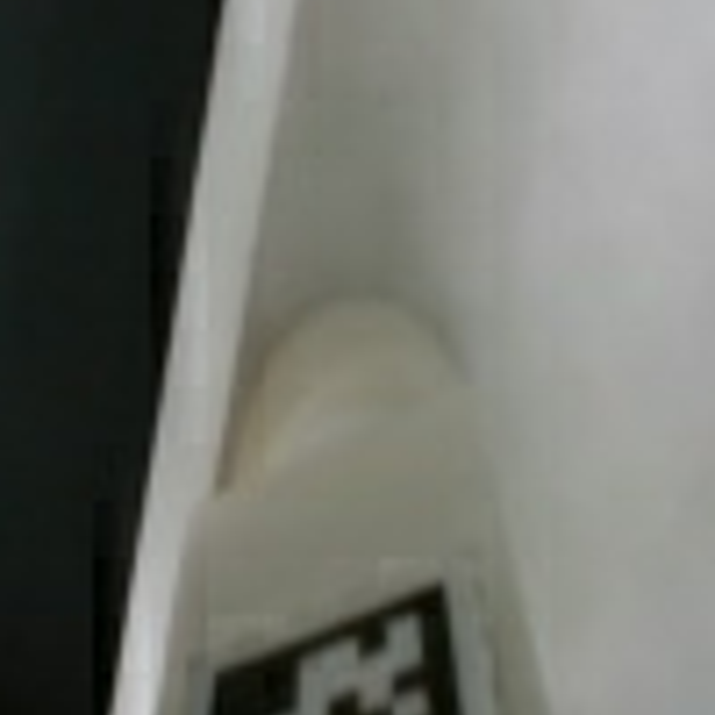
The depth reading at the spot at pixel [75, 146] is 14.0 centimeters.
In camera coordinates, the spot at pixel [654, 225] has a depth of 14.0 centimeters.
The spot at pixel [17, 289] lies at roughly 14.3 centimeters from the camera.
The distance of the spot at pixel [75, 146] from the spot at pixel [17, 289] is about 1.3 centimeters.
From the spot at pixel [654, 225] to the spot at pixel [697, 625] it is 3.2 centimeters.
